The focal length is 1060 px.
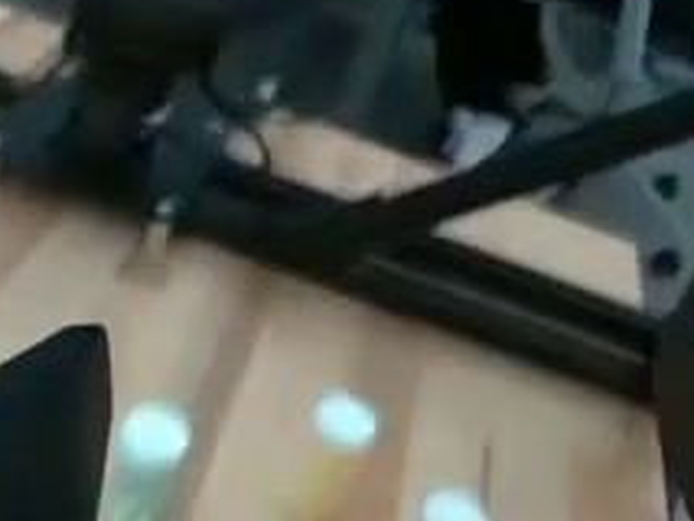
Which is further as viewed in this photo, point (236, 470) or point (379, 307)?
point (379, 307)

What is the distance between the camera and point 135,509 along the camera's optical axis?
421 mm

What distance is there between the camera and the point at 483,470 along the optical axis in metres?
0.55

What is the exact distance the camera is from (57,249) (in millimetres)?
574

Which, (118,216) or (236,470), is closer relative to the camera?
(236,470)

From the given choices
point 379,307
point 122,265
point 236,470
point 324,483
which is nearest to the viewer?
point 324,483

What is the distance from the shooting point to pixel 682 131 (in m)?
0.54

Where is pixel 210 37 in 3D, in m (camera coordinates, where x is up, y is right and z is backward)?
(0.122, -0.075, -0.565)

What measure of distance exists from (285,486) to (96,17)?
0.870 ft

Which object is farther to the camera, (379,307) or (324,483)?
(379,307)

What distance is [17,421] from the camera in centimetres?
8.1

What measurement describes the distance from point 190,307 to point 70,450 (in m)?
0.49

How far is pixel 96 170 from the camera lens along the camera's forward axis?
601 mm

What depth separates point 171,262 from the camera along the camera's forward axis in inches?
23.65

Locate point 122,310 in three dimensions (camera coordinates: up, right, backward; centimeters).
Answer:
(-2.6, -11.9, -55.4)

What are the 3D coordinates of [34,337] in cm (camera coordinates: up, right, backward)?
(-3.8, -15.6, -51.7)

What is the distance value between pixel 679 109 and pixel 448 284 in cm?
18.2

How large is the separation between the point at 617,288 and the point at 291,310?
26.1 cm

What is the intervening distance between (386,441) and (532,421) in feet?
0.32

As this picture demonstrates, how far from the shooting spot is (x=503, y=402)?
60.0 centimetres

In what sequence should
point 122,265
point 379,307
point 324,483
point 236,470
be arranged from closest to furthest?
1. point 324,483
2. point 236,470
3. point 122,265
4. point 379,307

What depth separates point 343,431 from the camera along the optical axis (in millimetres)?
450

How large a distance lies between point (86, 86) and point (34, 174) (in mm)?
59
